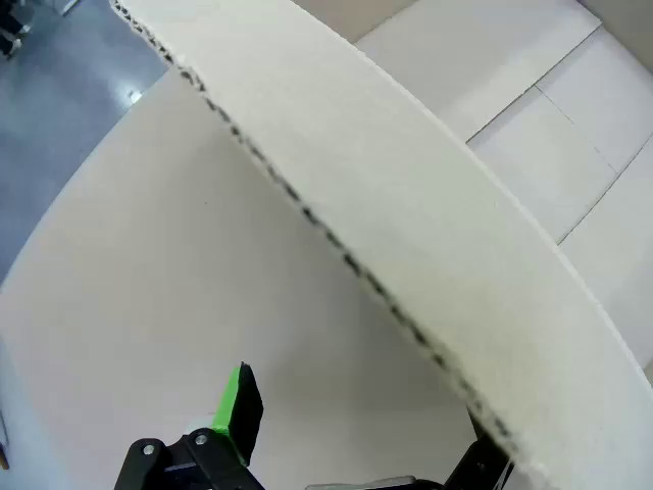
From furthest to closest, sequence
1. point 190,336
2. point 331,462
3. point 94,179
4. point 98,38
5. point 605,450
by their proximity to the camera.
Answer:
point 98,38, point 94,179, point 190,336, point 331,462, point 605,450

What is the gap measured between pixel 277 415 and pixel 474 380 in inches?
6.76

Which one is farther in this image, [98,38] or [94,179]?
[98,38]

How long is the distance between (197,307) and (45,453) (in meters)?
0.30

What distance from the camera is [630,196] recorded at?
0.21m

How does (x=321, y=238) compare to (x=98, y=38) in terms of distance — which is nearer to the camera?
(x=321, y=238)

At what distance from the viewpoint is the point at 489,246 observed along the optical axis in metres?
0.13

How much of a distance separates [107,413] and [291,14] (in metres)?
0.35

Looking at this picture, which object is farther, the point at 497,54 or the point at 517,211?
the point at 497,54

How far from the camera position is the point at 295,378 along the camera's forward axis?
0.25 meters

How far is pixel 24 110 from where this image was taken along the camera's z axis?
1696 millimetres

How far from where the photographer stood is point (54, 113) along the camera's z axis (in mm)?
1585

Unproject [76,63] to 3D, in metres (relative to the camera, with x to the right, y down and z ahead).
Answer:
(-1.452, -1.084, 1.609)

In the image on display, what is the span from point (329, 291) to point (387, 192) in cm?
12.5

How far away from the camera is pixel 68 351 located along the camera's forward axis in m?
0.29

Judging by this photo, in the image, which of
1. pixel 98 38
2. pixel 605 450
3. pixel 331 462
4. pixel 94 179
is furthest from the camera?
pixel 98 38

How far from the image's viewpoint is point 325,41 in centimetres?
15.4

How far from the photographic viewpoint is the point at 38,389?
30.2 cm

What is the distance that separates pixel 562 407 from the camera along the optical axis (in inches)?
4.44

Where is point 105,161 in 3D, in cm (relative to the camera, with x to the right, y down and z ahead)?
(-21.3, -8.5, 30.8)

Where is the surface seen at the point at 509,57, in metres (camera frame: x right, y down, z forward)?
(0.145, -0.151, 0.239)

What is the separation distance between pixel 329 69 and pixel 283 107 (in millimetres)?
29

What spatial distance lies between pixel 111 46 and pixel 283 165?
209.3cm
